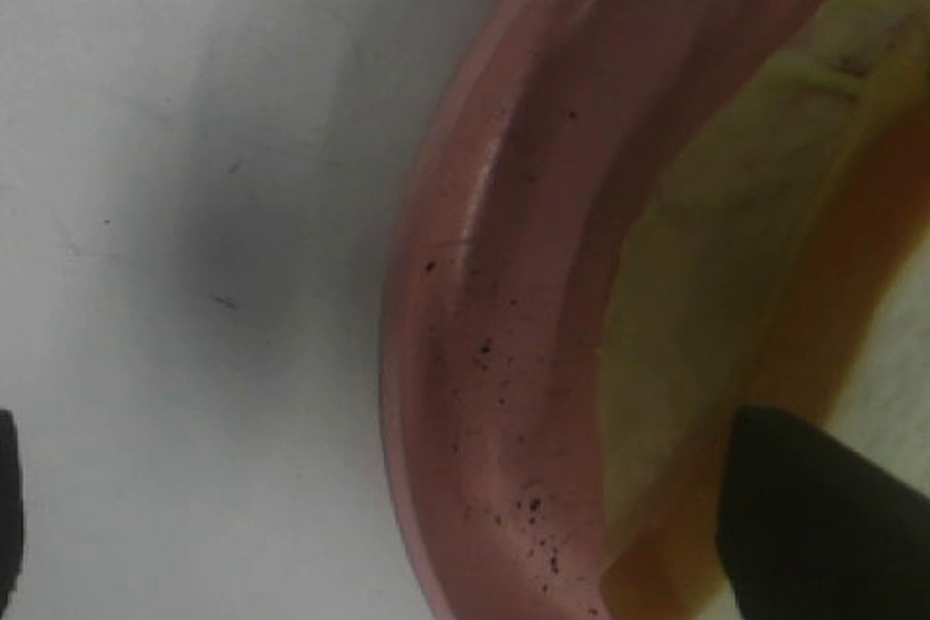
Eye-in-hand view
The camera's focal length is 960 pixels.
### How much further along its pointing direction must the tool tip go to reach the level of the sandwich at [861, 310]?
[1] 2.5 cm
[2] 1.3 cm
[1] 2.5 cm

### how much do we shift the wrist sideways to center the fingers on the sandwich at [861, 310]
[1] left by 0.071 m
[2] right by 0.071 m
[2] right by 0.071 m

